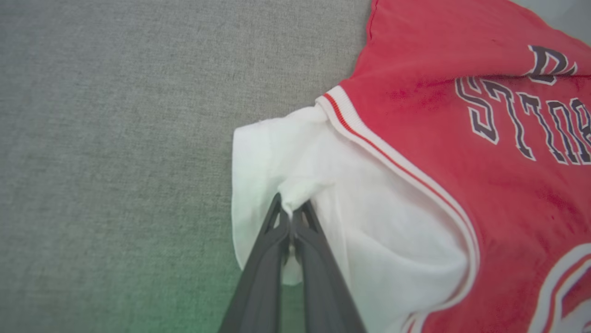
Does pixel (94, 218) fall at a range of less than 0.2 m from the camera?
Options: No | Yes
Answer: Yes
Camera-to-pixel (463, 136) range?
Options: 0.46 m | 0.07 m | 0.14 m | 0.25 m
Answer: 0.14 m
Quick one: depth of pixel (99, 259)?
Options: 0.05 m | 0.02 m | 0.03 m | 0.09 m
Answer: 0.09 m
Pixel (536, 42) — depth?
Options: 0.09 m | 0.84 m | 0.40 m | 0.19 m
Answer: 0.19 m
